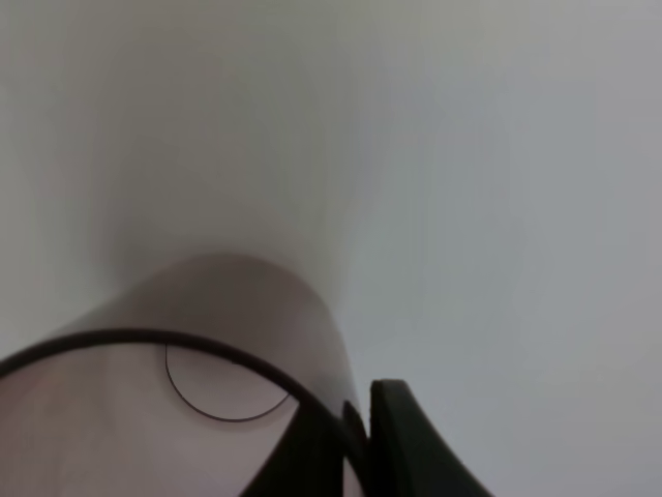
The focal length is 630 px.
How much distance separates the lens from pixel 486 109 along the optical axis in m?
0.16

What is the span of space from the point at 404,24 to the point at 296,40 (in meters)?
0.03

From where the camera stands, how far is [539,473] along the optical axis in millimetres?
209

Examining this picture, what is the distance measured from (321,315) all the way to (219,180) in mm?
48

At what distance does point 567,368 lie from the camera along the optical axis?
0.628ft

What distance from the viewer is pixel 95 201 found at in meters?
0.16

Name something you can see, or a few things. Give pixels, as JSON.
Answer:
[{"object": "cup", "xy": [207, 331]}]

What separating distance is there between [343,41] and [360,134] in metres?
0.02

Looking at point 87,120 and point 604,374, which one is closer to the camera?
point 87,120

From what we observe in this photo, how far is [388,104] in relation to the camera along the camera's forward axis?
15.6 centimetres

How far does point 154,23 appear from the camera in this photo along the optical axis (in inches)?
5.75

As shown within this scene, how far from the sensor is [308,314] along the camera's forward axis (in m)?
0.18

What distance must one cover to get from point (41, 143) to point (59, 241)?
0.088ft

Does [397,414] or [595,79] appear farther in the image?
[595,79]

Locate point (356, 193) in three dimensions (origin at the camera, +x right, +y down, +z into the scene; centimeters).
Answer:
(0.5, -1.6, 16.6)

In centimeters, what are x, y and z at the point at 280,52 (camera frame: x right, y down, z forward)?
(-1.3, -4.7, 15.0)

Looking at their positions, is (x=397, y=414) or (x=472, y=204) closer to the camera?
(x=397, y=414)

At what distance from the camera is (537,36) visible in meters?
0.15
